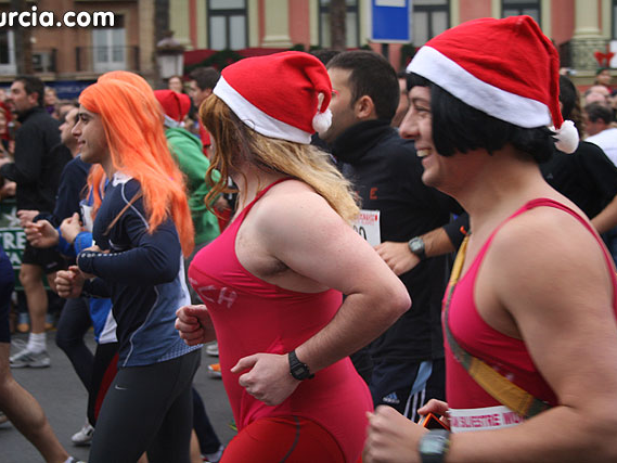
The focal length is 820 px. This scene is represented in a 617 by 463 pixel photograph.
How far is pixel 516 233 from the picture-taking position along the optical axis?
135cm

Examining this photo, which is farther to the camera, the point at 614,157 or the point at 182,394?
the point at 614,157

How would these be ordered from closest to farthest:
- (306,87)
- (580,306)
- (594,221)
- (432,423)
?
(580,306), (432,423), (306,87), (594,221)

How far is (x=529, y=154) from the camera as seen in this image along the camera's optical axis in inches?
59.7

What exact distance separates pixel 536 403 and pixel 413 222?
6.59 ft

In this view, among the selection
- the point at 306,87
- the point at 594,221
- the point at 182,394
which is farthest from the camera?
the point at 594,221

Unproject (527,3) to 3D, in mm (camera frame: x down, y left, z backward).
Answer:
(-8656, -8326, -31155)

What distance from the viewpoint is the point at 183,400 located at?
334 cm

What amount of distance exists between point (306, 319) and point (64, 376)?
4.74m

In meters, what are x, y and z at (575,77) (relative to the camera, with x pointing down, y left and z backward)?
(-5.37, -9.30, -28.56)

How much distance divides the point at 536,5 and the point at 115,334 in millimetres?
30651

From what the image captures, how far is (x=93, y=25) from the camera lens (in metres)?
31.2

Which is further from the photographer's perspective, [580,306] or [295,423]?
[295,423]

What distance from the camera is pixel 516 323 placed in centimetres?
135

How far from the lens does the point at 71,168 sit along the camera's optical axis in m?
5.18

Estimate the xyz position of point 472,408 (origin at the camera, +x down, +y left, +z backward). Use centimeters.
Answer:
(33, -30, -152)

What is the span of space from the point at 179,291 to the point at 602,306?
7.31ft

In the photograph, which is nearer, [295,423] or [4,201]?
[295,423]

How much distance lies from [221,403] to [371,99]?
9.48 feet

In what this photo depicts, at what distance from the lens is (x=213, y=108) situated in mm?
2301

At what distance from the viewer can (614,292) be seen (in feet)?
4.47

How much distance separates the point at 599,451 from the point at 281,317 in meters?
0.97

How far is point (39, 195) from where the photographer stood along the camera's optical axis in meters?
7.09
